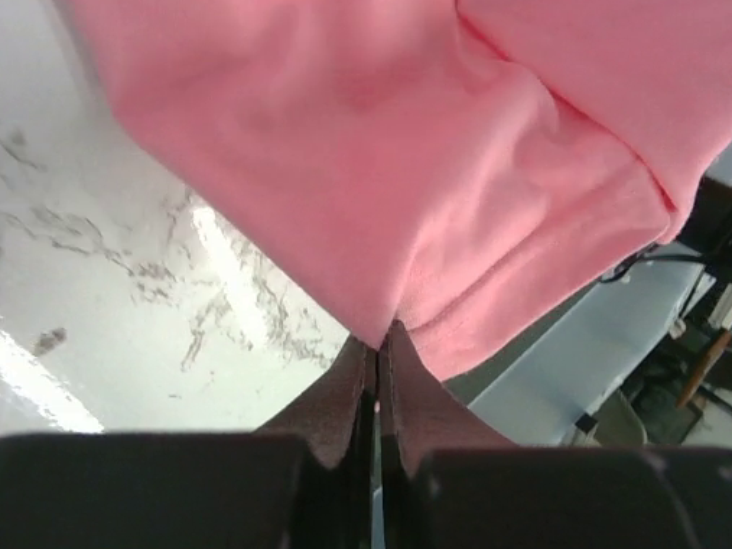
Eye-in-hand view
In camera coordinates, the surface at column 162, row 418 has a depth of 0.229 meters.
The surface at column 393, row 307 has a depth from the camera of 0.136 meters.
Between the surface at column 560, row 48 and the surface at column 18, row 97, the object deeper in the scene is the surface at column 560, row 48.
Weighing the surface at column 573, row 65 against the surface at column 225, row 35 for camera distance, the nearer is the surface at column 225, row 35.
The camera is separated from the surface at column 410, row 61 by 0.179 meters.
